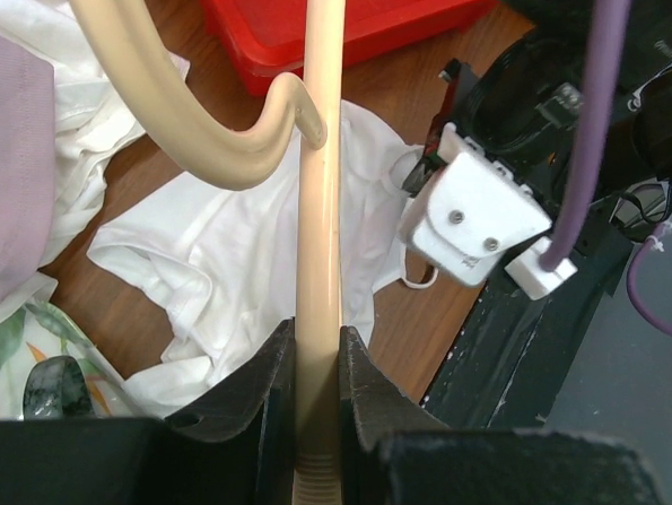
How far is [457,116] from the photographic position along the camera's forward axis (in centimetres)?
22.3

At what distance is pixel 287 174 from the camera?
1.130 ft

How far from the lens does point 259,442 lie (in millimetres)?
66

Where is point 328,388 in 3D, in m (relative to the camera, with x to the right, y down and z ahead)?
(-0.002, 0.036, 0.115)

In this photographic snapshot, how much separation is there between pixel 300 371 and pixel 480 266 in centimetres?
9.4

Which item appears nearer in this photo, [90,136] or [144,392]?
[144,392]

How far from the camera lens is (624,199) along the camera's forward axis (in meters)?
0.45

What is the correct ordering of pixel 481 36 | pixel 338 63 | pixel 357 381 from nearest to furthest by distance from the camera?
pixel 357 381 < pixel 338 63 < pixel 481 36

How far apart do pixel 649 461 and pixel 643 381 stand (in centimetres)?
7.5

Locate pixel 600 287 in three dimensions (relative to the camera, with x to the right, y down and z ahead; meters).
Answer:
(0.261, 0.035, 0.426)

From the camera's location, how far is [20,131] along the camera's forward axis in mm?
254

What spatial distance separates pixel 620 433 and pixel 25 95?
0.54 meters

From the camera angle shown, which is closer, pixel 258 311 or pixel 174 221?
pixel 258 311

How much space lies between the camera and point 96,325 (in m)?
0.30

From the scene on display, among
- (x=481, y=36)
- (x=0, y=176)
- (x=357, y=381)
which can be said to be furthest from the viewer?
(x=481, y=36)

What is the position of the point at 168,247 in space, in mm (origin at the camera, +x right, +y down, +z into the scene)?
(-120, -3, 318)

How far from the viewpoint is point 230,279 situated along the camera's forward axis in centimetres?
30.7

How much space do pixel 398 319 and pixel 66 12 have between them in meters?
0.32

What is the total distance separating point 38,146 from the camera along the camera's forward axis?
0.26 metres

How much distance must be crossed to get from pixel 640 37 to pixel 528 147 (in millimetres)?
62

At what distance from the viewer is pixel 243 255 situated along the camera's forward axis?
1.034 ft

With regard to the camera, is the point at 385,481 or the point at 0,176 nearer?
the point at 385,481

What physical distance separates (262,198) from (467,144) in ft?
0.57
